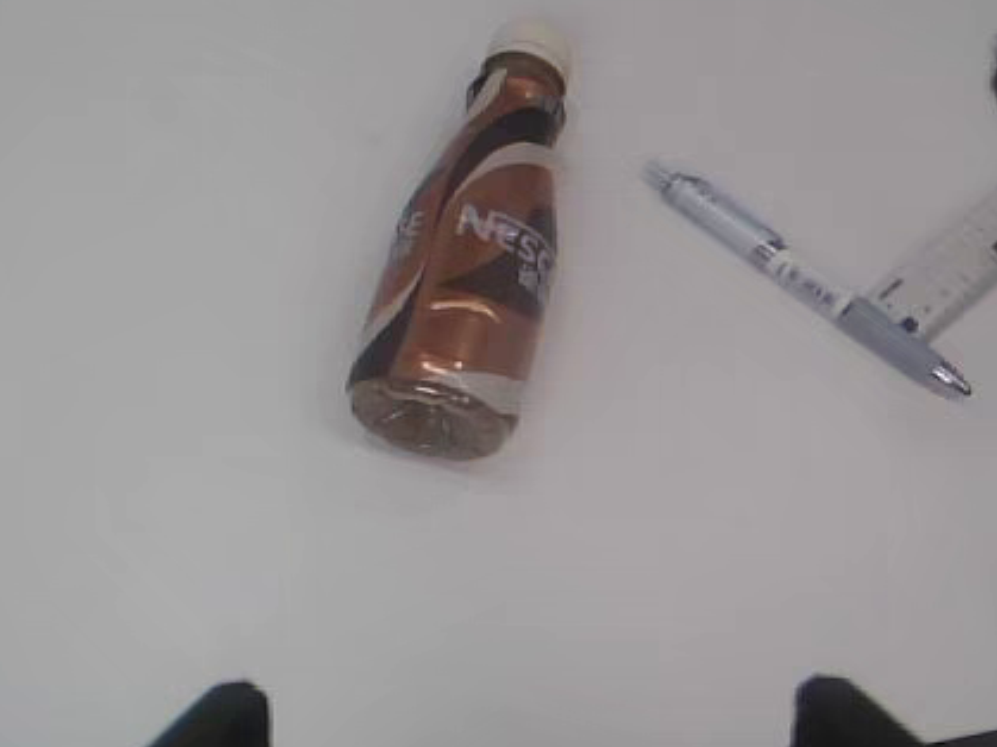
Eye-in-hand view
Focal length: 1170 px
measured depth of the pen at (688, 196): 0.452 meters
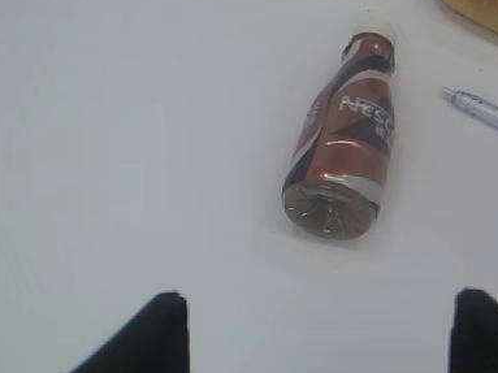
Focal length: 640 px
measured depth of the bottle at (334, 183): 0.352 meters
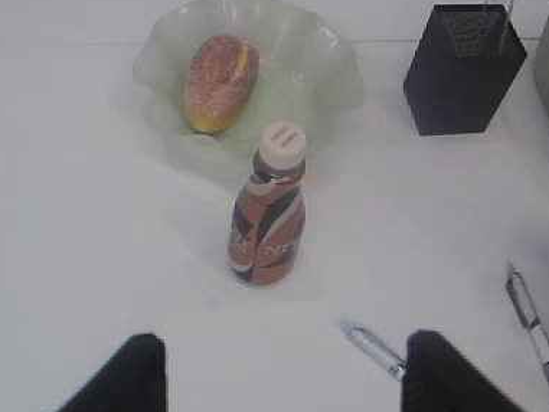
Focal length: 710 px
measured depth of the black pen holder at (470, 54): 0.652 meters
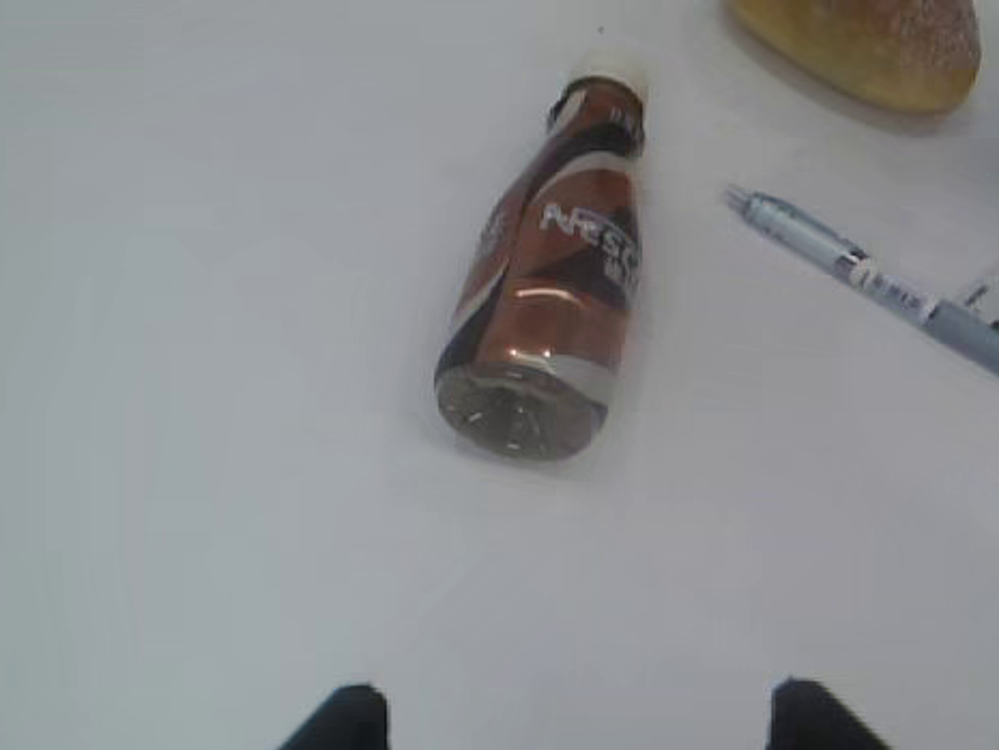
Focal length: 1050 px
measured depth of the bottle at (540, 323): 0.329 meters
